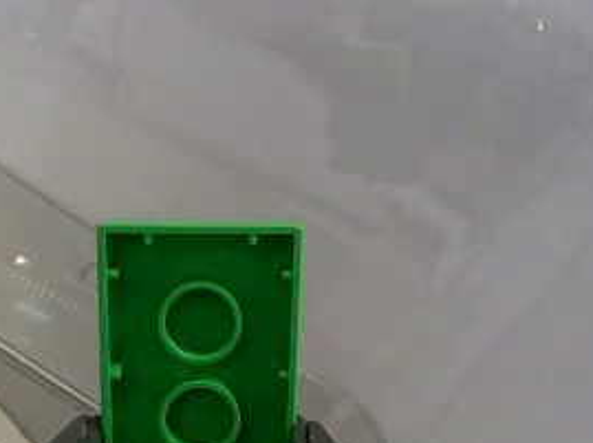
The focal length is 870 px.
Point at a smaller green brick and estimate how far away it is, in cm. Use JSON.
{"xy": [199, 300], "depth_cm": 13.7}
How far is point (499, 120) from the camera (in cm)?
25.8
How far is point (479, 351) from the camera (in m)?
0.301
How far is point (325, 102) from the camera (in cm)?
26.9
